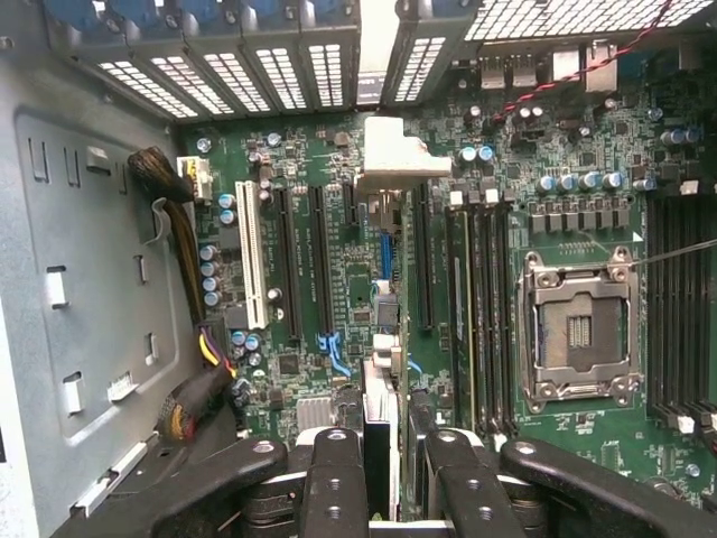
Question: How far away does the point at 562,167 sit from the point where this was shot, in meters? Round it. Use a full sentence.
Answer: The depth of the point at 562,167 is 0.26 m.

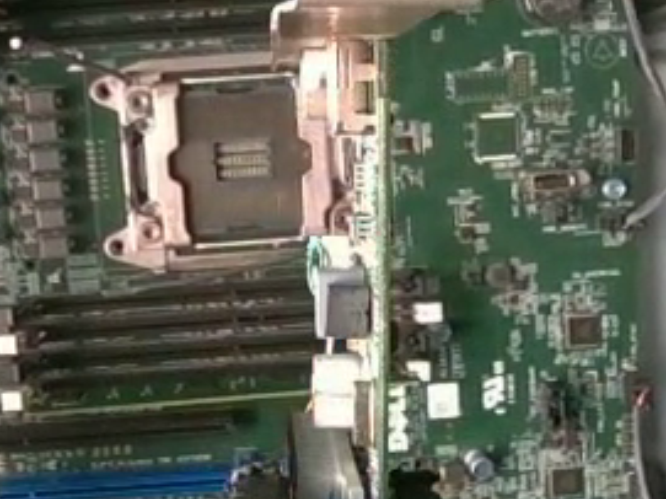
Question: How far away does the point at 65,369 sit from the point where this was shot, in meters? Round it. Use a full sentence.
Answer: The depth of the point at 65,369 is 0.35 m.

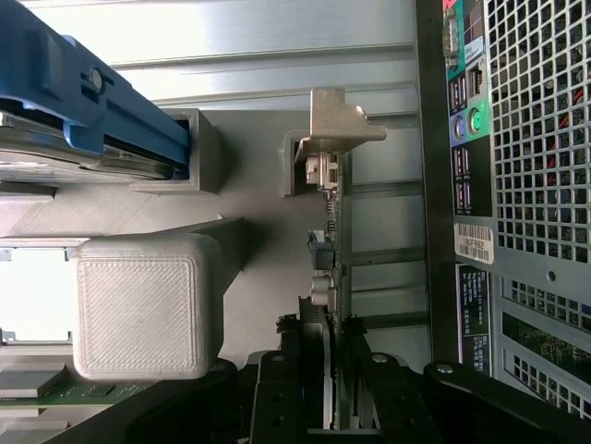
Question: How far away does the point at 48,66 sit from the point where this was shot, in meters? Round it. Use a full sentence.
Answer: The depth of the point at 48,66 is 0.07 m.

